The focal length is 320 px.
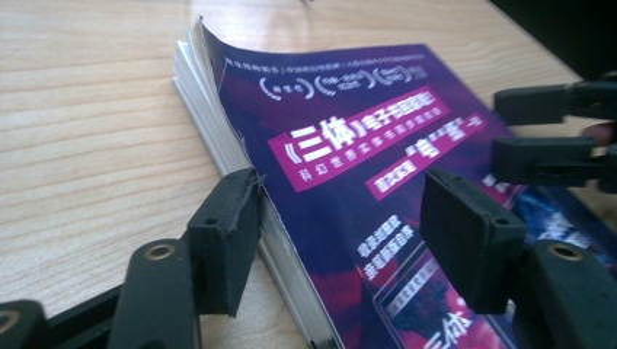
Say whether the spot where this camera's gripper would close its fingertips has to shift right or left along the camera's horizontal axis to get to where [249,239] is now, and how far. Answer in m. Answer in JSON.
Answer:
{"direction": "left", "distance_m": 0.025}

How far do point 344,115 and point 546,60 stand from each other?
1.050 ft

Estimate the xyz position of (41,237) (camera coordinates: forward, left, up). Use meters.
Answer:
(0.097, 0.082, -0.019)

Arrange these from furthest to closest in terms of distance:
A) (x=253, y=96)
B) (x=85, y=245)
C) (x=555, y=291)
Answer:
1. (x=253, y=96)
2. (x=85, y=245)
3. (x=555, y=291)

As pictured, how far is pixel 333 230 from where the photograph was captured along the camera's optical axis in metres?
0.117

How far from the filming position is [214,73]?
0.117 meters

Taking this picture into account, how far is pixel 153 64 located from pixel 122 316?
13.5 centimetres

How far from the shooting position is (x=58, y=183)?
10.7cm

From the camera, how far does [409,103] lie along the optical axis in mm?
183

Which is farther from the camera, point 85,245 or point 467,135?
point 467,135

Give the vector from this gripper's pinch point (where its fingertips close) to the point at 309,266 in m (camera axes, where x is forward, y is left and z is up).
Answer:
(-0.008, 0.009, -0.023)

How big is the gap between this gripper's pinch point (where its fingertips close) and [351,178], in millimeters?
24

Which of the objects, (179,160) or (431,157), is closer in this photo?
(179,160)

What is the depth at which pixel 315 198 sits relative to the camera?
12.2cm

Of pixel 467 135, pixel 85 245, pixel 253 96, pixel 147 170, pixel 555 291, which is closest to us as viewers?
pixel 555 291

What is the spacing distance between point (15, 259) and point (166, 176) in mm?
49

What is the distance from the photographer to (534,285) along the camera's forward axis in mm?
59

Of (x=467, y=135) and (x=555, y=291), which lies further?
(x=467, y=135)

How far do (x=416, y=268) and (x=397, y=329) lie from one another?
0.068ft

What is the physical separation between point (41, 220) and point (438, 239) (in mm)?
121

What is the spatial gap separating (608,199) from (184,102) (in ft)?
0.908

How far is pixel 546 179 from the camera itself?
147 mm

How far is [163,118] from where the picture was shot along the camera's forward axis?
0.445ft

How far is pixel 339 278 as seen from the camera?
0.352ft

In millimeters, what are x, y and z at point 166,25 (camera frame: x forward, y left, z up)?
(169, 77, 81)

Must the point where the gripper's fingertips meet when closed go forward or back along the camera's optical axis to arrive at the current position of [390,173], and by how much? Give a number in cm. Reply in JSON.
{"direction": "forward", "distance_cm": 2.9}

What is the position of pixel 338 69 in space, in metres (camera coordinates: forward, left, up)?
(0.180, -0.017, 0.060)
